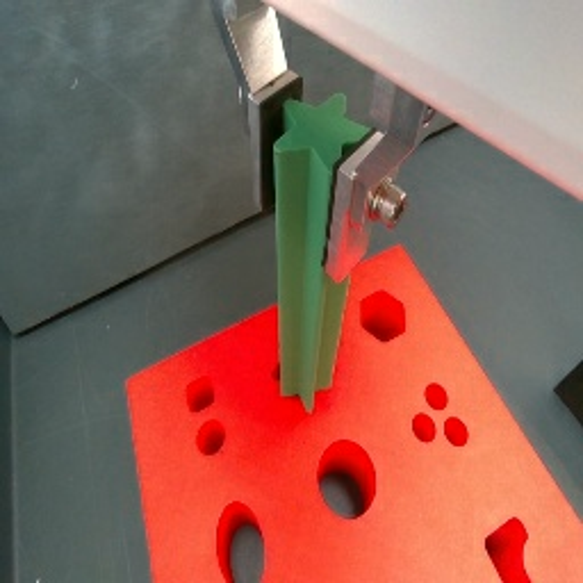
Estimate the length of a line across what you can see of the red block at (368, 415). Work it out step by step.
Actual size ≈ 25.0 cm
Edges: (133, 415), (508, 415)
Apparent size = 508 - 133 = 375 px
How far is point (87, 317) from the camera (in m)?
0.34
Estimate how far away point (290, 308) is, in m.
0.18
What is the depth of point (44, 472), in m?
0.28
